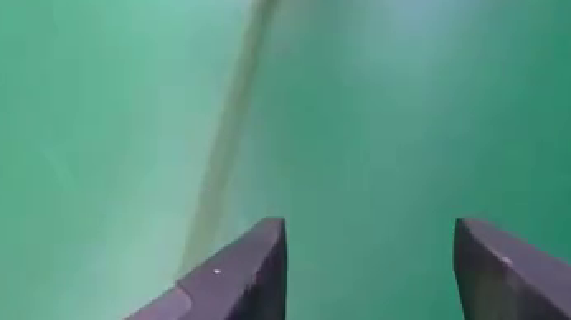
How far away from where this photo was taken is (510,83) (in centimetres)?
29.0

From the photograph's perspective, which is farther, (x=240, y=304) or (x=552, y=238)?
(x=552, y=238)

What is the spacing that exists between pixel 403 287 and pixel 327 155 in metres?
0.072

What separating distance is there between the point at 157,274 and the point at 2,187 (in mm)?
81

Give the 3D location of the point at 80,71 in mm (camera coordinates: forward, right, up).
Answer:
(276, -103, 45)

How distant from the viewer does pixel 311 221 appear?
9.73 inches

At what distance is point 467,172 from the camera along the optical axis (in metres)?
0.263

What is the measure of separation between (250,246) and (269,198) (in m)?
0.162

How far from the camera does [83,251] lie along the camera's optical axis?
23.6 centimetres

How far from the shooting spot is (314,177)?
0.845 ft

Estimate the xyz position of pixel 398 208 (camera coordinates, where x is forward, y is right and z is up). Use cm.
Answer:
(25.3, 5.4, -2.3)

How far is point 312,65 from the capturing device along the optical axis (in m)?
0.287

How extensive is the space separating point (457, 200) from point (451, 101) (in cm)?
5.7

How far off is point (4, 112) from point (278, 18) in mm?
146

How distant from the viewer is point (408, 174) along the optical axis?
261 millimetres

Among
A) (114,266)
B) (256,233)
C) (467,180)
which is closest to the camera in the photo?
(256,233)

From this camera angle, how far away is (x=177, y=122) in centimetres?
26.6

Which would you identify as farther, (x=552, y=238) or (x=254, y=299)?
(x=552, y=238)

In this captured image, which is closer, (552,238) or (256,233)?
(256,233)

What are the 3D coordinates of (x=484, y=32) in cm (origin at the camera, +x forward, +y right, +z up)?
(30.5, 11.7, 7.5)

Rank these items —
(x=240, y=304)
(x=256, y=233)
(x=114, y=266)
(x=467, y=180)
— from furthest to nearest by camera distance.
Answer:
1. (x=467, y=180)
2. (x=114, y=266)
3. (x=256, y=233)
4. (x=240, y=304)

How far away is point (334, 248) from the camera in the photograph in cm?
24.3

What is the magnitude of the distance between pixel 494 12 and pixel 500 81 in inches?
2.02
